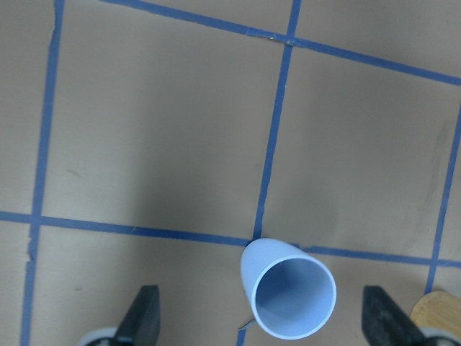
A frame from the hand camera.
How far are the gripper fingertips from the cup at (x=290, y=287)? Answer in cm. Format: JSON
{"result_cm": 22.9}
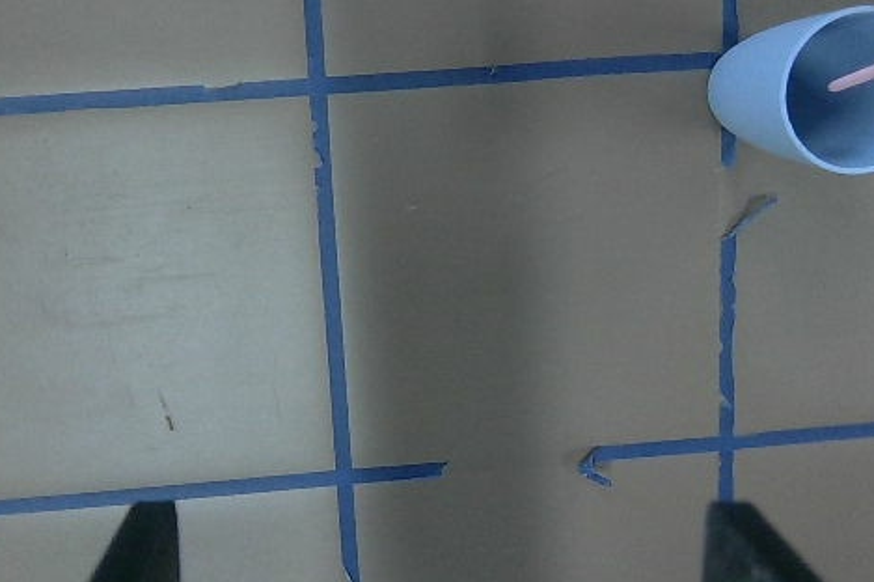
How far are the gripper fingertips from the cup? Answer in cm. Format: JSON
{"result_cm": 32.8}
